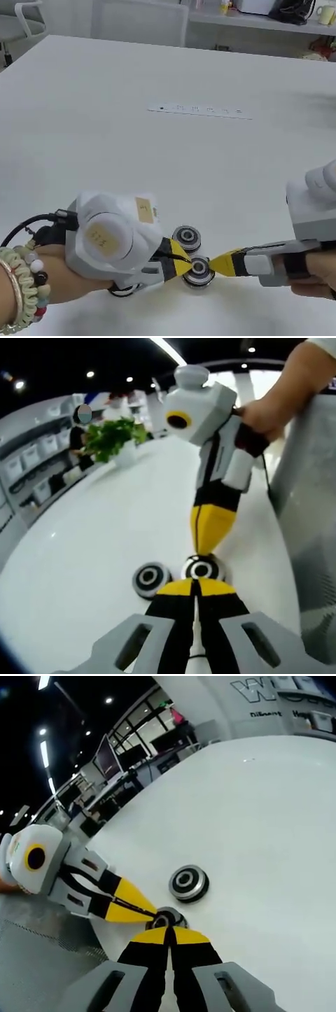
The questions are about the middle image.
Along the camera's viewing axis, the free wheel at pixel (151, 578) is 5.4 inches out.
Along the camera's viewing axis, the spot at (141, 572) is 5.7 inches out.
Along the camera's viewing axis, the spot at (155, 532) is 9.0 inches out.
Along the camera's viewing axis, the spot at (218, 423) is 5.0 inches out.
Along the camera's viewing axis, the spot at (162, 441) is 50.5 inches out.
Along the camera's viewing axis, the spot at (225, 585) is 3.3 inches out.
